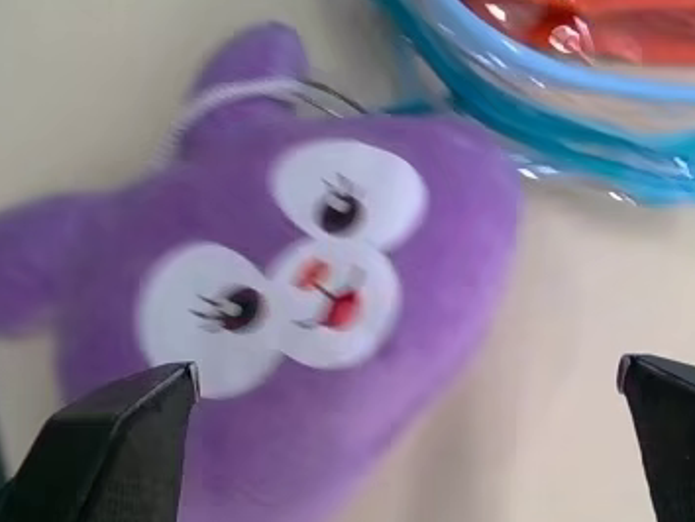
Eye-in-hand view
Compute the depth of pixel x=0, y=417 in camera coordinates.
About 160 mm

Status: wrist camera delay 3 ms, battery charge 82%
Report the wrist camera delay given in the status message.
3 ms

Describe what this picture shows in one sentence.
A purple plush toy with a cartoon face lies on a pale surface between two dark gripper fingers, near a clear item with blue edging and something red in it.

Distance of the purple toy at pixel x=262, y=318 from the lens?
About 130 mm

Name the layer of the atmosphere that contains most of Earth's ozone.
The stratosphere

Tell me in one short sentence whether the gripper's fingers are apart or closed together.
The gripper's fingers are apart.

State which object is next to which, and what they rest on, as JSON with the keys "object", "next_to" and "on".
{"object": "purple plush toy", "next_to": "clear item with blue edging", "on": "pale surface"}

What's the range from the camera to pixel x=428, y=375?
About 135 mm

